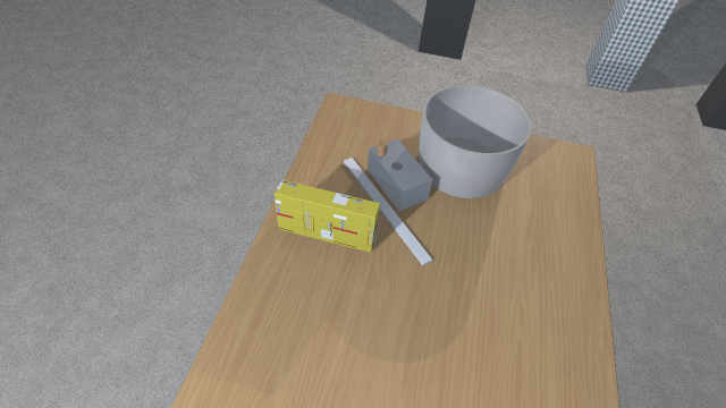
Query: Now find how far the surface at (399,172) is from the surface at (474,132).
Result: Around 21.9 cm
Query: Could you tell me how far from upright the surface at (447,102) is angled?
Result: Around 3°
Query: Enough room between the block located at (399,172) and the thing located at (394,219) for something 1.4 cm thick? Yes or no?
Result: No
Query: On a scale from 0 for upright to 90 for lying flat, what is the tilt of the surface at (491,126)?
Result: Around 6°
